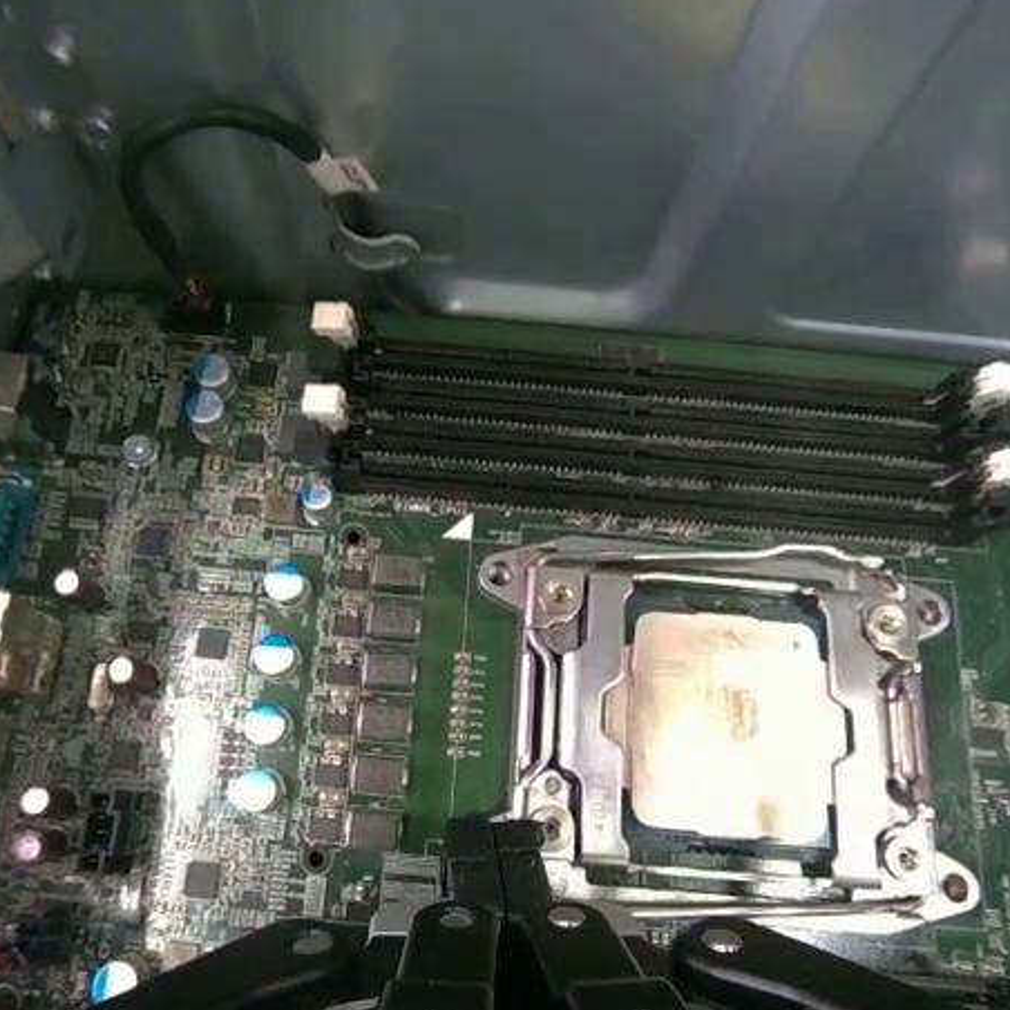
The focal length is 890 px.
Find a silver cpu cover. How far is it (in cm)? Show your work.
Location: (731, 734)
Edge pixels: (516, 729), (923, 742)
Apparent span = √((923 - 516)² + (742 - 729)²) = 407 px
True span ≈ 8.2 cm
Depth = focal length × true span / apparent span = 890 × 8.2 / 407 = 17.9 cm
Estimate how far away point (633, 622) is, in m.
0.18
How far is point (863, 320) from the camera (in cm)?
20.4
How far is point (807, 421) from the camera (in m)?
0.20
